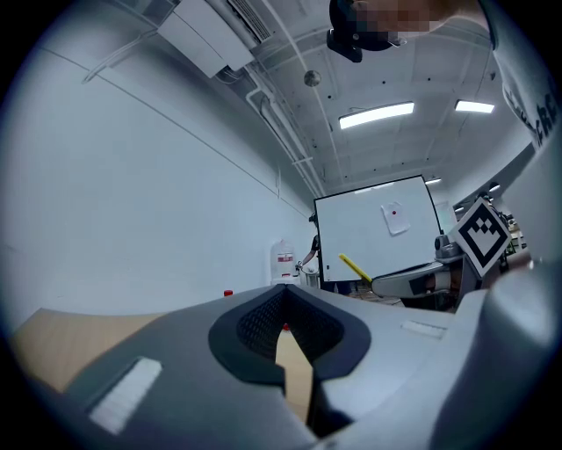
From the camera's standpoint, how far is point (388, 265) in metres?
0.890

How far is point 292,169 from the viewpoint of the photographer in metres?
2.909

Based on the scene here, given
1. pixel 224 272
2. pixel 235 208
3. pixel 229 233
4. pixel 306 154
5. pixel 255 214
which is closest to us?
pixel 224 272

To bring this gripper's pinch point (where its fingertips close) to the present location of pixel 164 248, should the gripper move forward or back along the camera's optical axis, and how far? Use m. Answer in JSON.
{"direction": "forward", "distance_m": 0.520}

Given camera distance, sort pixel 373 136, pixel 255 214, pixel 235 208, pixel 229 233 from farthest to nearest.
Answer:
pixel 373 136 > pixel 255 214 > pixel 235 208 > pixel 229 233

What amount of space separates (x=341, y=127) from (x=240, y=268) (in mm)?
2103

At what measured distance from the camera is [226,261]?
1030mm

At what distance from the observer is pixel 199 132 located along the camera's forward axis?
0.917 m

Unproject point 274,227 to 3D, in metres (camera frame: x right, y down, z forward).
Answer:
(-0.114, 0.057, 1.814)

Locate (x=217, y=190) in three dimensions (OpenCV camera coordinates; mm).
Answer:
(-563, -283, 1057)

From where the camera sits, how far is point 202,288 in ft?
2.607

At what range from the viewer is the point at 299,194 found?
3034mm

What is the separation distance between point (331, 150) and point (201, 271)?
3439mm

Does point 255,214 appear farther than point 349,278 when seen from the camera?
Yes

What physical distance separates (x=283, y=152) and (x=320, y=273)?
7.924 ft

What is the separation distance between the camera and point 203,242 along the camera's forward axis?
87.8cm

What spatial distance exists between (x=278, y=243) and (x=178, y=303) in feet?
4.011

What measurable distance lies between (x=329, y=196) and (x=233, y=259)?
1.102 meters

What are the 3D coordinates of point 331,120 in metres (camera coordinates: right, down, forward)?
(0.935, -1.965, 2.087)

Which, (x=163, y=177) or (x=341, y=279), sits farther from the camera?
(x=341, y=279)

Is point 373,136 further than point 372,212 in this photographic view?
Yes

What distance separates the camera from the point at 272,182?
197.6 centimetres

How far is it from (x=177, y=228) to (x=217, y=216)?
1.131 feet

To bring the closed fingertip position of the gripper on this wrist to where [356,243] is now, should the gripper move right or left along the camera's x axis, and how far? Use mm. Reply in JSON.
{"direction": "right", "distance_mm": 636}

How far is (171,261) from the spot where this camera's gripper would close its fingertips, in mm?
894

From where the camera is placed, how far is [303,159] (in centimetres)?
198.3

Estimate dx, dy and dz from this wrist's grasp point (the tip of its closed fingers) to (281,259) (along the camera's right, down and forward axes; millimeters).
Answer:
(-23, 389, 1452)
